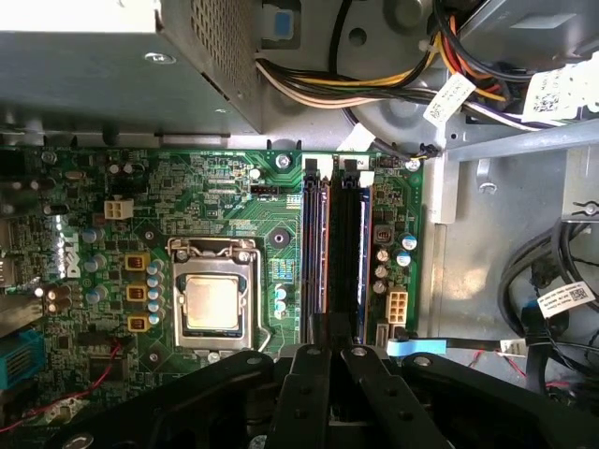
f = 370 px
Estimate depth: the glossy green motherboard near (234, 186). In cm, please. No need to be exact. about 21 cm
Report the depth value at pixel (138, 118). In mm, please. about 161 mm
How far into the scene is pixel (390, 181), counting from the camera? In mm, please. about 208 mm
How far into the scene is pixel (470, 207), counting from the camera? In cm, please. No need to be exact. about 23 cm
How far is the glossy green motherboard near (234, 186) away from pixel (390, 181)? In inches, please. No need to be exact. about 3 in
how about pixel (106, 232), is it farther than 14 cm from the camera yes
